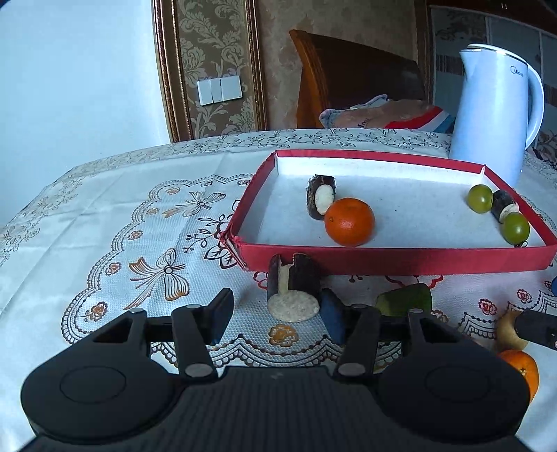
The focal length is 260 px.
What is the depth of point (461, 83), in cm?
228.6
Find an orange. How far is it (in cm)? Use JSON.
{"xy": [348, 218], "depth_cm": 20.0}
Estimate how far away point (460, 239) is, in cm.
20.8
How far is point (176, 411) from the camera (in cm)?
4.3
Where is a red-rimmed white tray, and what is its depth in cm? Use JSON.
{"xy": [426, 231], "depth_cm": 22.3}
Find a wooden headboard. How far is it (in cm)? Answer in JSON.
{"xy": [343, 74], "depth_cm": 113.0}
